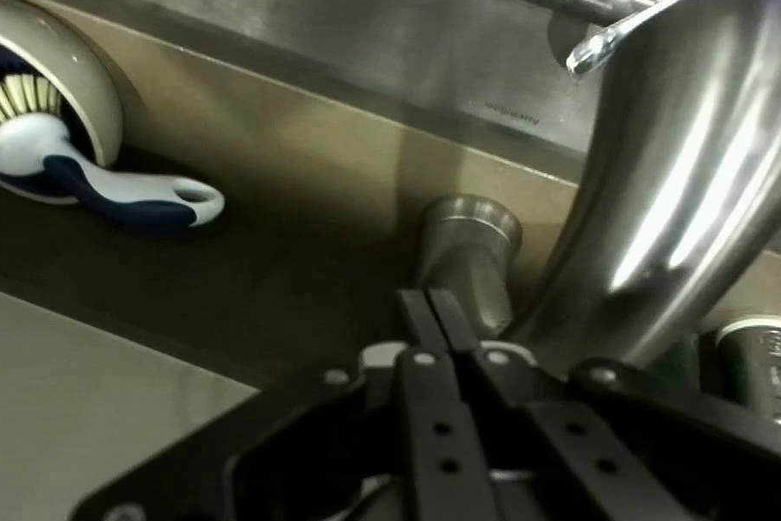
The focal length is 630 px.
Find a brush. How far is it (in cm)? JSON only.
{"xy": [11, 128], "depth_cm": 36.2}
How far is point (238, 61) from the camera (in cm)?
35.7
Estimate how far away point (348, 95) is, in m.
0.355
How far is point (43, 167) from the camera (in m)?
0.393
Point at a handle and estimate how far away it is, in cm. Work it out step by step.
Position in the image: (164, 201)
Edges: (43, 167), (214, 219)
Span in pixels = √((214 − 43)² + (219 − 167)²) = 179 px
True span ≈ 10.5 cm
Distance from the camera = focal length × true span ÷ span in pixels = 630 × 10.5 ÷ 179 = 37.0 cm
